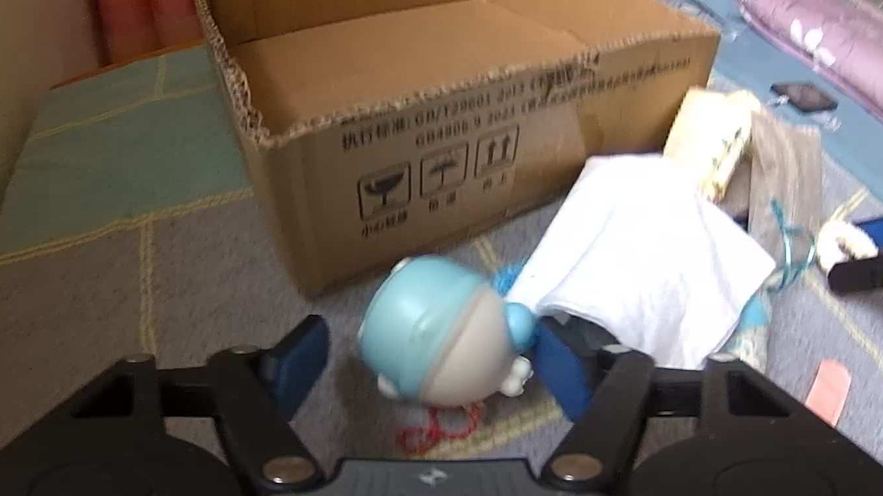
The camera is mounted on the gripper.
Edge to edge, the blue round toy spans 50 mm.
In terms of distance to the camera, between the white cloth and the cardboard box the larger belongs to the cardboard box.
